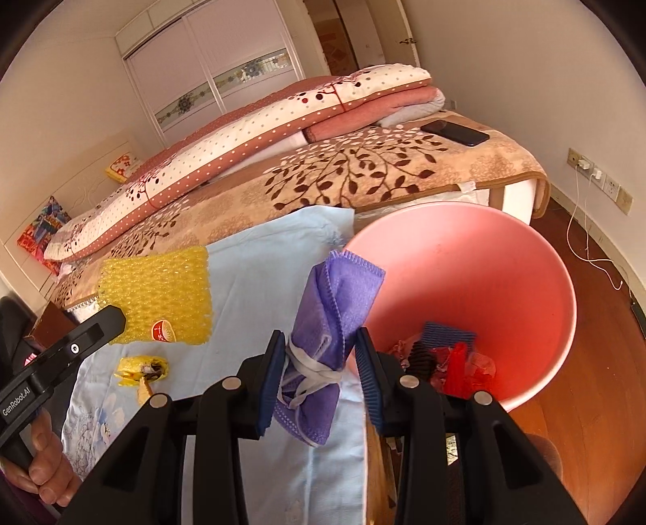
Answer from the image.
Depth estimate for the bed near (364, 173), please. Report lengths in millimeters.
approximately 406 mm
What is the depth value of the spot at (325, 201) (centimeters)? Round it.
approximately 41 cm
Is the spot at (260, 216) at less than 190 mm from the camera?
no
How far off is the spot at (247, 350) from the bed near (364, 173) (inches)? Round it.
approximately 13 in
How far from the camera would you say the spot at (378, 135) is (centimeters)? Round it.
approximately 52 cm
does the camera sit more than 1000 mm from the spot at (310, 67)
yes
